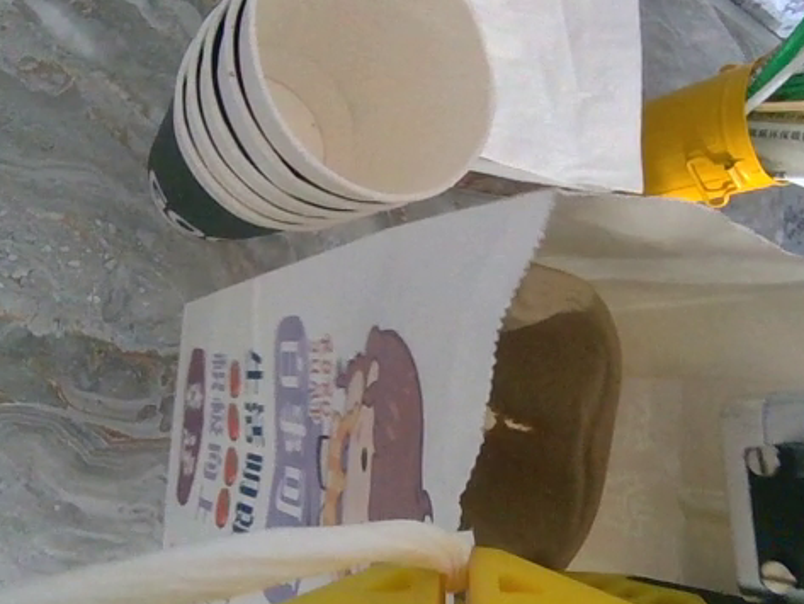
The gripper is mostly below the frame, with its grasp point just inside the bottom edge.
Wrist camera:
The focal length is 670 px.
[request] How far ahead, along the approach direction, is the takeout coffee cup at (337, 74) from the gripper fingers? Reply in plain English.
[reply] Still 22.8 centimeters.
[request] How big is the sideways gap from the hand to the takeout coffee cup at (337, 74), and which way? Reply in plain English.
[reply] 4.8 centimeters to the left to line up with the takeout coffee cup at (337, 74).
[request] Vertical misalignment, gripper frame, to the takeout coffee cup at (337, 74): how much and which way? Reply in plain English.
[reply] About 5.1 centimeters up.
